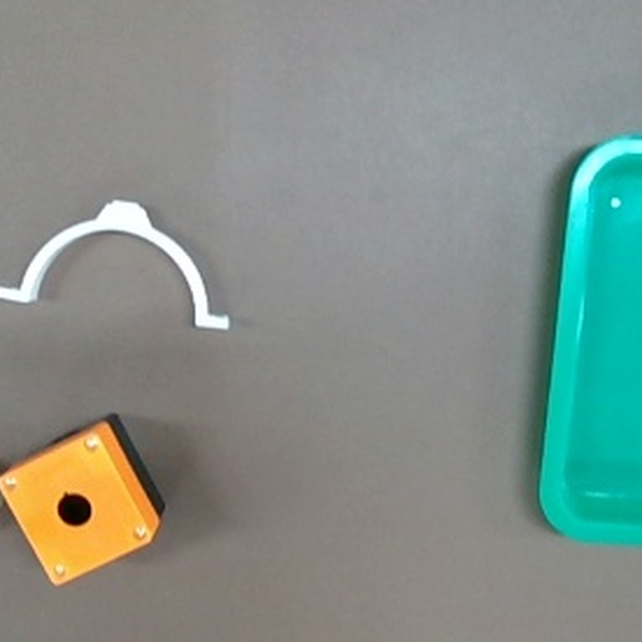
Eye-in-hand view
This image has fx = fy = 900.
* **the orange box at (87, 505)_width (mm):** 83
* **true distance the white clamp at (124, 217) to the orange box at (87, 505) (mm):** 186
* **depth reading for the orange box at (87, 505) (mm):** 567
